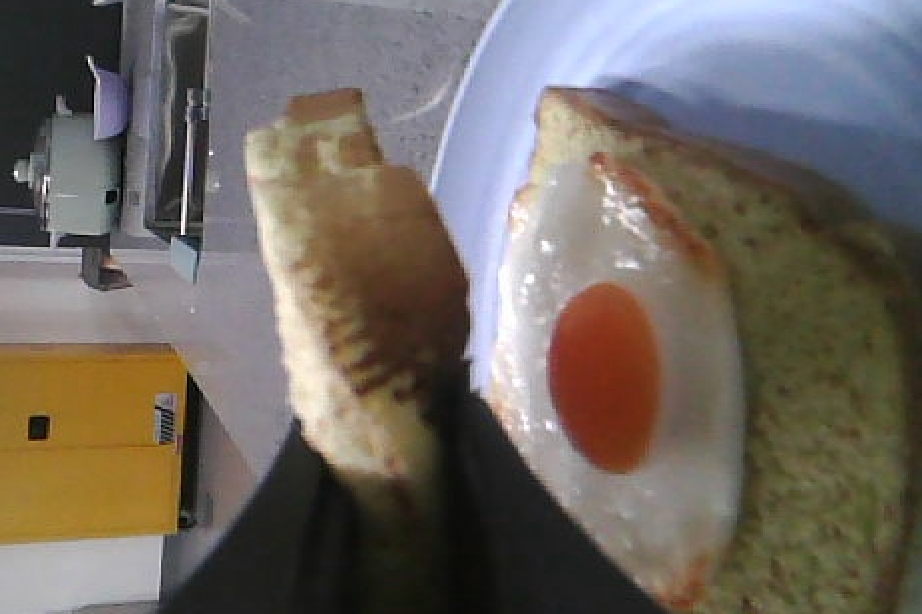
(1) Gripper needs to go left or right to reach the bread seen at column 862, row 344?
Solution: right
